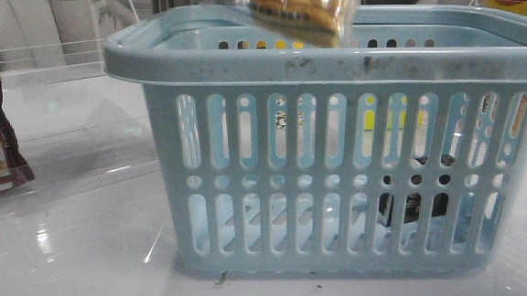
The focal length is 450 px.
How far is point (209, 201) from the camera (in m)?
0.316
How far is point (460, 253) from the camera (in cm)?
34.1
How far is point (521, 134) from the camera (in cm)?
29.8
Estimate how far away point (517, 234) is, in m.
0.404
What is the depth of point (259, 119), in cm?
28.9
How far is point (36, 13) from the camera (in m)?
1.548
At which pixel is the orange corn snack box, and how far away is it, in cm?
(518, 121), 29.3 cm
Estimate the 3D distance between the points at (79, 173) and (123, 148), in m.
0.074
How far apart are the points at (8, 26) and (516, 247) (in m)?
1.585
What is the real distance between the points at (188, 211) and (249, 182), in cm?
5.1
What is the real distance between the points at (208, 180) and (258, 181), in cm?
3.4
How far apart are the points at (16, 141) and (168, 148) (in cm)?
27.3
